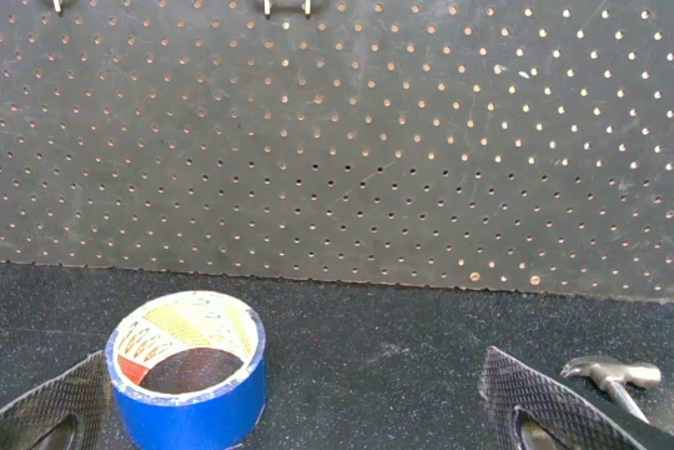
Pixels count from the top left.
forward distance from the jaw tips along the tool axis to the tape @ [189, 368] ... 13 cm
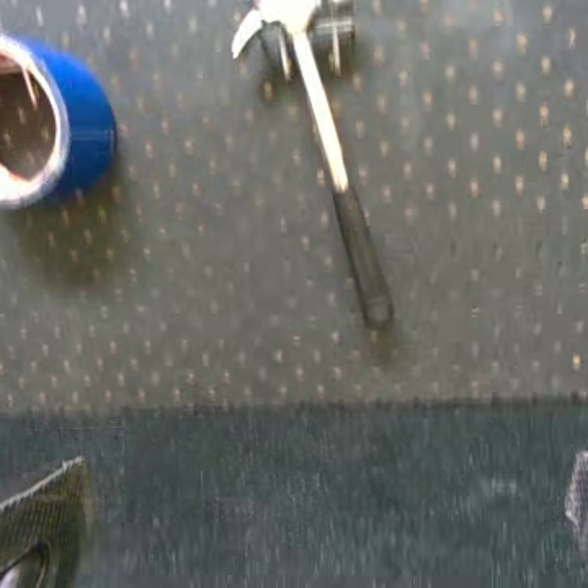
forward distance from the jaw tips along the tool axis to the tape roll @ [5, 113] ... 26 cm
